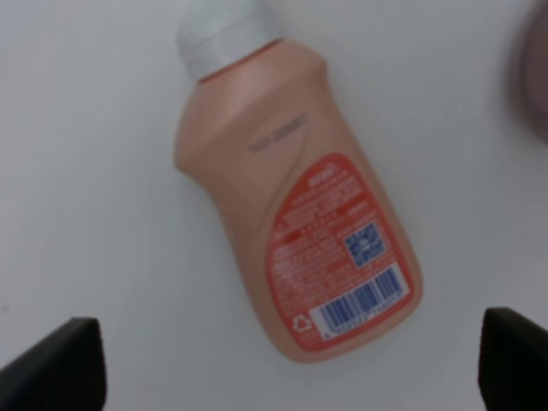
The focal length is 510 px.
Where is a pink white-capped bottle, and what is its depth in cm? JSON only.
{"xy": [299, 230], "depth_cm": 14.9}
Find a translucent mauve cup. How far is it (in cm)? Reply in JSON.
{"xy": [534, 78], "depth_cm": 17.7}
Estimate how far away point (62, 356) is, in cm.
10.0
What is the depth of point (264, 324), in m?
0.166
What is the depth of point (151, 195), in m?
0.177
